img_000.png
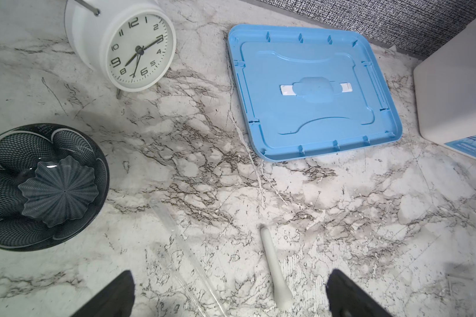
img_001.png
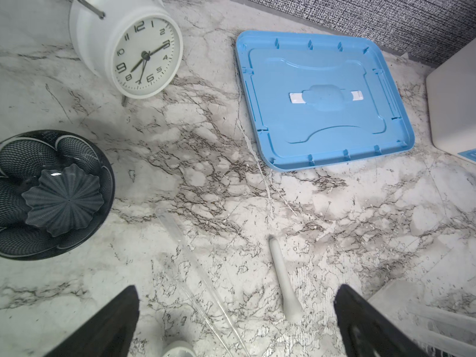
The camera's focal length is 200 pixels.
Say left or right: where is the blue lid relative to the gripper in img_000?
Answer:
right
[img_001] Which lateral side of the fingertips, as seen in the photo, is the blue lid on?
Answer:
right
